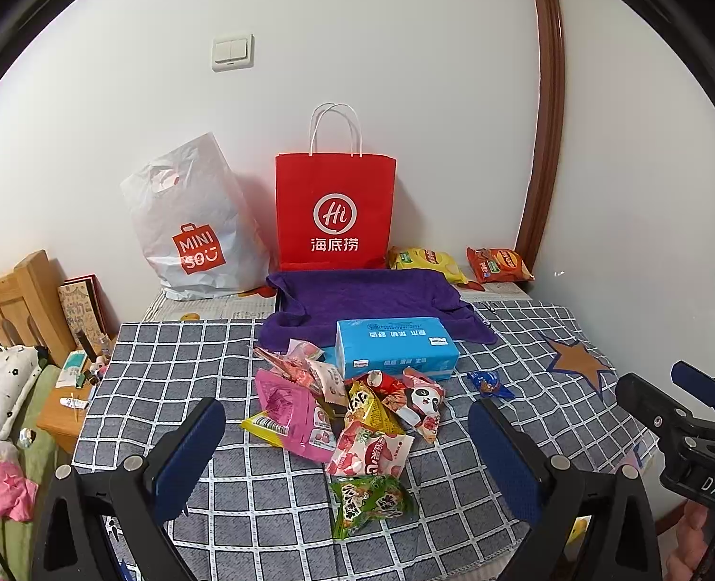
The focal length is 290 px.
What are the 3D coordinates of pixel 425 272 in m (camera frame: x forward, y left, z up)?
(0.629, -0.149, 0.040)

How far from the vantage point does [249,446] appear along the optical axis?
0.878 ft

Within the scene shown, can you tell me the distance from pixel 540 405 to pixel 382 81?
0.68 m

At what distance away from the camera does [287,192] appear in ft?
1.71

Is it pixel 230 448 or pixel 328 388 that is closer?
pixel 230 448

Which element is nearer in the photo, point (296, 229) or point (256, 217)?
point (296, 229)

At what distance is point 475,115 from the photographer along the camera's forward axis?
58.7 centimetres

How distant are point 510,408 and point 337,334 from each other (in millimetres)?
264

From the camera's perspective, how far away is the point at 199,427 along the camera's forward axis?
7.7 centimetres

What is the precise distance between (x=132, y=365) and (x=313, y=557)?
0.38 metres

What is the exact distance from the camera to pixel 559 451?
0.27m

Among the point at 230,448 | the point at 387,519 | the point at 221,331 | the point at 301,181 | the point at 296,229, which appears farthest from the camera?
the point at 296,229

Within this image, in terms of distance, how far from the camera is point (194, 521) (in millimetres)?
181

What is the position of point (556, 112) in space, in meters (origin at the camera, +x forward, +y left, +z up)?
(0.546, -0.541, 0.502)

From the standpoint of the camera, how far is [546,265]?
28.67 inches

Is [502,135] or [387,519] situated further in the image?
[502,135]

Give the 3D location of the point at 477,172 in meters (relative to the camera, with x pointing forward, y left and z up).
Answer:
(0.670, -0.312, 0.313)

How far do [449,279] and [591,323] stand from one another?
40.2 cm

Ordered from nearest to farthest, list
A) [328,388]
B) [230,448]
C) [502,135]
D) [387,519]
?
[387,519]
[230,448]
[328,388]
[502,135]

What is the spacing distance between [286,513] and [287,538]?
0.03m

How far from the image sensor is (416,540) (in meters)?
0.19

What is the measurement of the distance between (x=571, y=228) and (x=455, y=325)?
1.640 ft

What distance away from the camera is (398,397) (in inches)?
11.59
